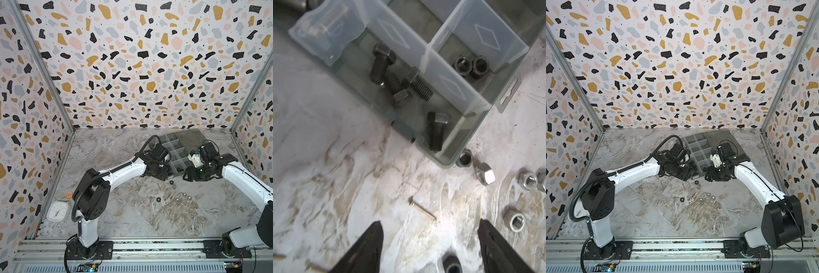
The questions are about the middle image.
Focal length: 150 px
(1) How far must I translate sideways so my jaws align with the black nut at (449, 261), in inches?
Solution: Right 0.9 in
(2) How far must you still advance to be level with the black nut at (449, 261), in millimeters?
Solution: ~46 mm
